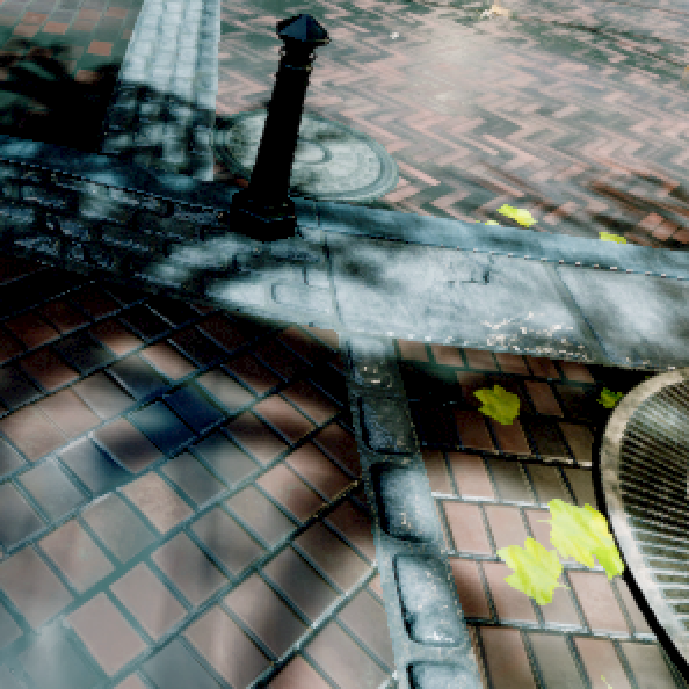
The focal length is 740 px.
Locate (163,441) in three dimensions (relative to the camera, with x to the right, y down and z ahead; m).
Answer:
(-0.53, 0.28, 2.13)

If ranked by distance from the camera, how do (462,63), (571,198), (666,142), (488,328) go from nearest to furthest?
(488,328)
(571,198)
(666,142)
(462,63)

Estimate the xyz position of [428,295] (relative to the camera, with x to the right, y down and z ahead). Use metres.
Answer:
(0.30, -0.20, 2.99)

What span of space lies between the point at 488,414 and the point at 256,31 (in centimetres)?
399

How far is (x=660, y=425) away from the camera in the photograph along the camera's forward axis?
8.98 ft

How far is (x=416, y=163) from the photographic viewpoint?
423 centimetres

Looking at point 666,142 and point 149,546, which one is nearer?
point 149,546

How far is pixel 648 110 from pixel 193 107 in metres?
3.55

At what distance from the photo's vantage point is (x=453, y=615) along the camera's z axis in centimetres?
198

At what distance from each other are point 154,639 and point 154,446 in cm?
55

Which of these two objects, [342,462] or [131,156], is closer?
[342,462]

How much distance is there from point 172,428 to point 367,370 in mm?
718

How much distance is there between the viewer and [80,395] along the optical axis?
7.09 ft

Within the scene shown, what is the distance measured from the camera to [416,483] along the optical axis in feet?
7.41

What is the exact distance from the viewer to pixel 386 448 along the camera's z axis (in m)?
2.33

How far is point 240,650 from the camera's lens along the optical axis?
1.76 m

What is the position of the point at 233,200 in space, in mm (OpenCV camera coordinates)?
(-477, -611, 3050)

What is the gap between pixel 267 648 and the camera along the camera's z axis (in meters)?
1.79

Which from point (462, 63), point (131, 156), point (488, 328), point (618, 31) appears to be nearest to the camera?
point (488, 328)

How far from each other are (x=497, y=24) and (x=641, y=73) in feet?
4.24

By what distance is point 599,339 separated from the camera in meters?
3.06

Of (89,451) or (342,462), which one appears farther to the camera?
(342,462)

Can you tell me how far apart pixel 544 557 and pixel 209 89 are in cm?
332
